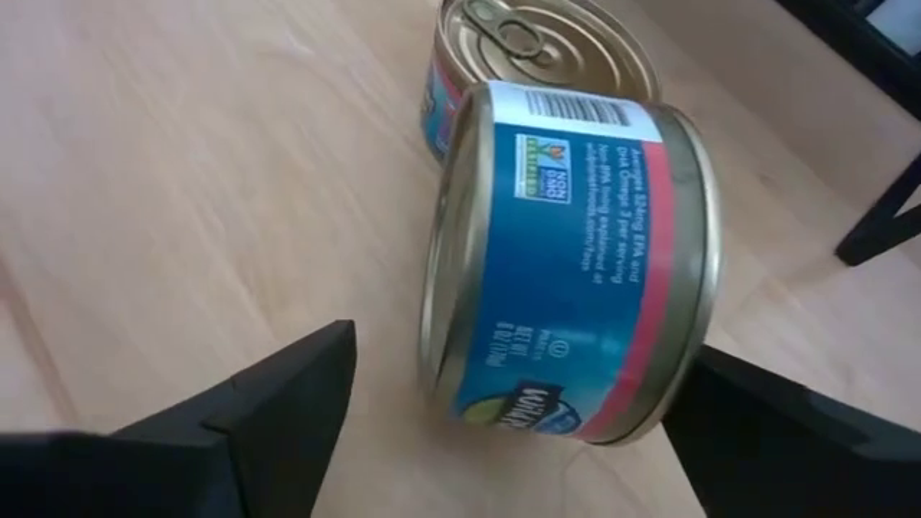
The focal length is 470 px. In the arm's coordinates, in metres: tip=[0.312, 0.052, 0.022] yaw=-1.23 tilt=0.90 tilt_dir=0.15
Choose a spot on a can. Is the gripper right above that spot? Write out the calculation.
Can: at (573, 268)
Spot straight below the gripper: (507, 341)
Offset right in the image: about 0.000 m
Offset up in the image: about 0.000 m
Image right, in the arm's axes = (cos(yaw), sin(yaw)) = (cos(-1.23), sin(-1.23)) = (0.334, -0.942)
Image up, in the arm's axes = (-sin(yaw), cos(yaw)) = (0.942, 0.334)
Move = offset right * image right + offset up * image up = 0.000 * (0.334, -0.942) + 0.000 * (0.942, 0.334) = (0.000, 0.000) m
Target = tip + move = (0.312, 0.052) + (0.000, 0.000) = (0.312, 0.052) m
Length of the move = sqrt(0.000^2 + 0.000^2) = 0.000 m
Lined up (within 0.02 m)? 0.000 < 0.02, so yes
